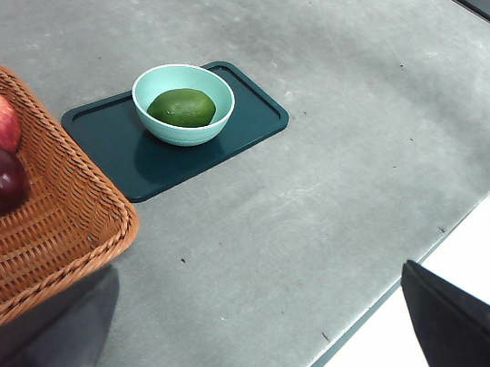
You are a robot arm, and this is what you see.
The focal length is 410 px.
If the camera image were accidentally flipped horizontally twice, which side of the gripper would the green avocado at pixel (183,107) be on, right or left?
Left
For the part of the teal bowl at pixel (159,125) to be kept by the crop, which half of the frame should be trimmed off, right or left?
Right
